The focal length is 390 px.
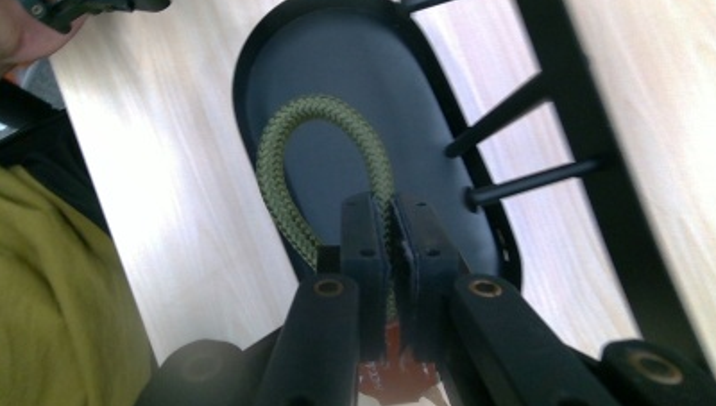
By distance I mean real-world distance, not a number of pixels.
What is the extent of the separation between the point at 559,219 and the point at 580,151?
203 mm

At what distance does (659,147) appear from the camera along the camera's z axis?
305 mm

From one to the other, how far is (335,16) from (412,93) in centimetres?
8.6

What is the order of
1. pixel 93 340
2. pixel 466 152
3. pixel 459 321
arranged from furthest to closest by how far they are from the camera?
pixel 93 340, pixel 466 152, pixel 459 321

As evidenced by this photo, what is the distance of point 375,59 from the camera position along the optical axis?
30.5cm

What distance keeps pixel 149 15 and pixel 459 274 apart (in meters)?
0.343

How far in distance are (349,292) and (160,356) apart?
0.307m

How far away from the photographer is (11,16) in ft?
0.902

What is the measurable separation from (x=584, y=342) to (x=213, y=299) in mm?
293

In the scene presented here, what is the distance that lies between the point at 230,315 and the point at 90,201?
205mm

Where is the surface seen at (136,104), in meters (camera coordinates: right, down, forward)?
(-0.180, -0.080, 0.310)

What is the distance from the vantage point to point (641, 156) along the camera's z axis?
305 millimetres

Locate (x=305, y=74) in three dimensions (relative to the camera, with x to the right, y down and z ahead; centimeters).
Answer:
(-4.2, -10.2, 30.6)

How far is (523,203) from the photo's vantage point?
1.007 feet

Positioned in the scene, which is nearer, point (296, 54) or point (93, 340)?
point (296, 54)

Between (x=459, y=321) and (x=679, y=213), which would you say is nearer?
(x=459, y=321)

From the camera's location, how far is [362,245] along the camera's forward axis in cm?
8.2

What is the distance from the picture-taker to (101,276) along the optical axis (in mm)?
360

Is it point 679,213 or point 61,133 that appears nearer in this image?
point 679,213

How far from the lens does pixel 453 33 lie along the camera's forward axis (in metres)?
0.308

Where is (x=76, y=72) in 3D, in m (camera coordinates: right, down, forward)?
(-0.231, -0.107, 0.310)

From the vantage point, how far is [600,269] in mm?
305

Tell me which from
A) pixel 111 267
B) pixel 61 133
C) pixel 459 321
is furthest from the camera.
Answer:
pixel 61 133
